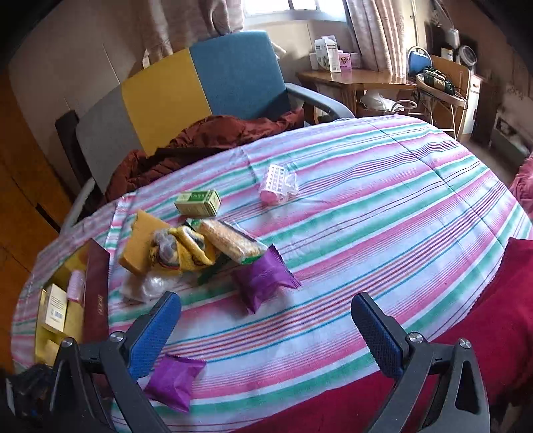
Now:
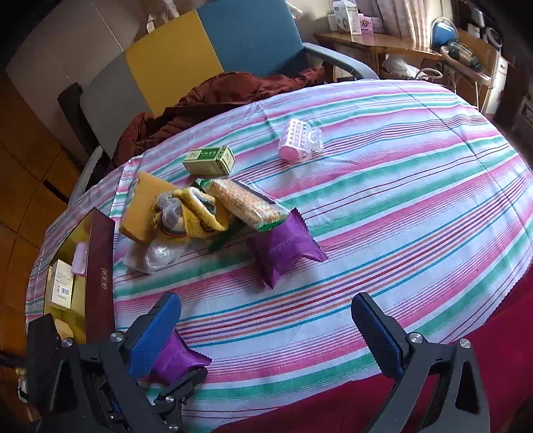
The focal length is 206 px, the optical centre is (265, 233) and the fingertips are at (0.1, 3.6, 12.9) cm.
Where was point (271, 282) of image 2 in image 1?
[253, 308]
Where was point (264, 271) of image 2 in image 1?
[246, 299]
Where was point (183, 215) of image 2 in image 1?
[177, 250]
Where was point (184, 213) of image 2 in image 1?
[178, 248]
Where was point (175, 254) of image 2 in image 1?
[168, 285]
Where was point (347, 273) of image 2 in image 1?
[319, 298]
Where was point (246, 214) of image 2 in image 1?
[230, 250]
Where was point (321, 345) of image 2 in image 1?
[300, 360]
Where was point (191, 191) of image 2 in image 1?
[184, 229]
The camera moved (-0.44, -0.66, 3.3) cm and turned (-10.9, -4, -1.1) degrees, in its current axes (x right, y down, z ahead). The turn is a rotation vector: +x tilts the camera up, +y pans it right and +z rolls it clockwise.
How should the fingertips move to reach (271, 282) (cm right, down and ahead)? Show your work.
In image 1: (253, 308)
Lens distortion: too large to triangulate
Depth by eye ≈ 17.8 cm
Right of the camera ≈ 0.5 cm
Down from the camera ≈ 4.4 cm
From the fingertips = (right, down, depth) - fingertips = (0.5, 4.4, 17.8) - (0.1, 3.6, 12.9) = (0.4, 0.8, 4.9) cm
Between the fingers? no
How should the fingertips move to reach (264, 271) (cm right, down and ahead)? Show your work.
In image 1: (246, 299)
Lens distortion: too large to triangulate
Depth by eye ≈ 18.1 cm
Right of the camera = (x - centre x) * depth / focal length = (264 - 265) * 18.1 / 206 = -0.1 cm
Down from the camera = (y - centre y) * depth / focal length = (271 - 233) * 18.1 / 206 = 3.3 cm
From the fingertips = (right, down, depth) - fingertips = (-0.1, 3.3, 18.1) - (0.1, 3.6, 12.9) = (-0.2, -0.3, 5.2) cm
Between the fingers? no
